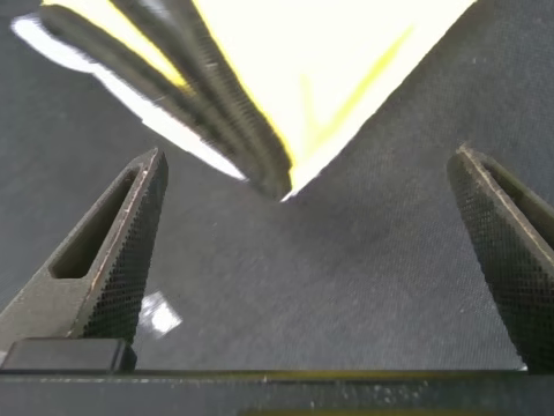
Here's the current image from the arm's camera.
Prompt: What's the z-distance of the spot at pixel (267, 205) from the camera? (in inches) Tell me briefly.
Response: Looks like 7.7 in.

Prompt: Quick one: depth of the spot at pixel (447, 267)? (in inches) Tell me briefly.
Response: 8.1 in, roughly.

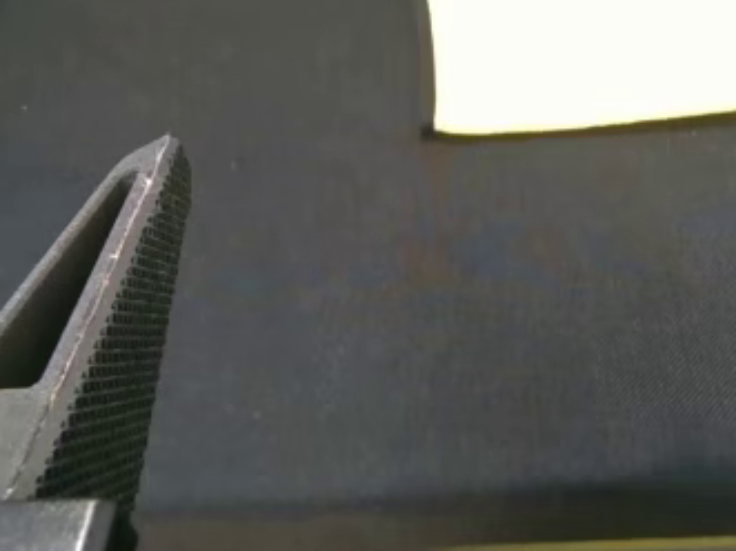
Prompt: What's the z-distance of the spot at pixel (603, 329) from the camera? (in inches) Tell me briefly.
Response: Looks like 13.2 in.

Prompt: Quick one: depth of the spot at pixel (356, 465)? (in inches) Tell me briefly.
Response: 12.1 in, roughly.

